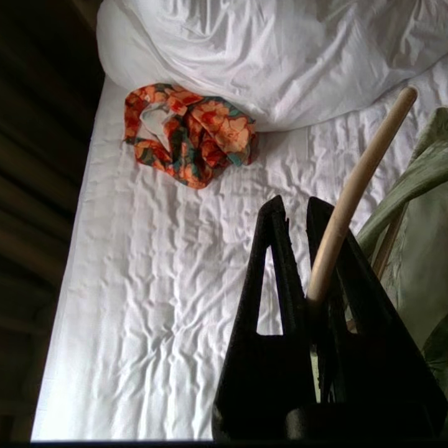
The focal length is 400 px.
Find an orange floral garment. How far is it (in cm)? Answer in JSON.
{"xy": [209, 131], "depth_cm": 98.5}
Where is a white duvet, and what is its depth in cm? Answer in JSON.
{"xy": [162, 234], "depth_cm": 101.9}
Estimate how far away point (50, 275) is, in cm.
172.1
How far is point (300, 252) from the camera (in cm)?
86.7
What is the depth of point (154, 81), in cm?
111.0
